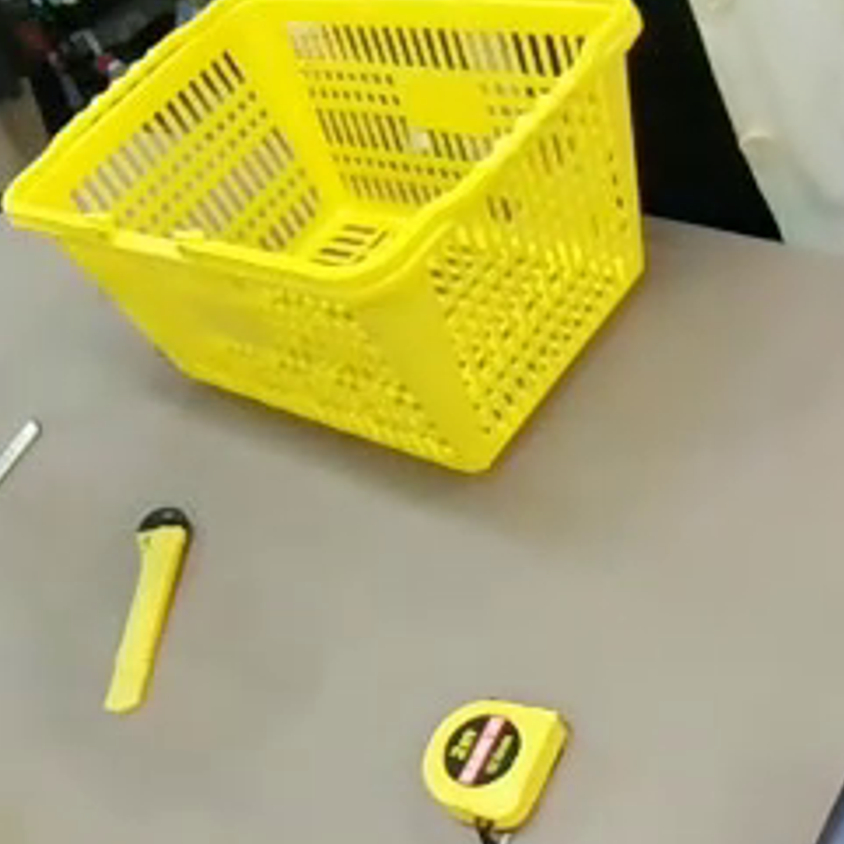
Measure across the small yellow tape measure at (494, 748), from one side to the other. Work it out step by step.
Actual size ≈ 5.8 cm
Opposite edges: (462, 817), (514, 706)
Size in the image = √((514 − 462)² + (817 − 706)²) = 123 px
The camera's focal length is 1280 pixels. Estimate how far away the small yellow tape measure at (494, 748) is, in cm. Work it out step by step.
Distance = focal length × actual size / size in the image = 1280 × 5.8 / 123 = 60.4 cm
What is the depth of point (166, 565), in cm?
79.7
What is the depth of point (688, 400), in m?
0.71
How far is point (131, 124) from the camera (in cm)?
79.4
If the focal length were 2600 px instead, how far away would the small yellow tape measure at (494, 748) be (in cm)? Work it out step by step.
Distance = focal length × actual size / size in the image = 2600 × 5.8 / 123 = 122.6 cm
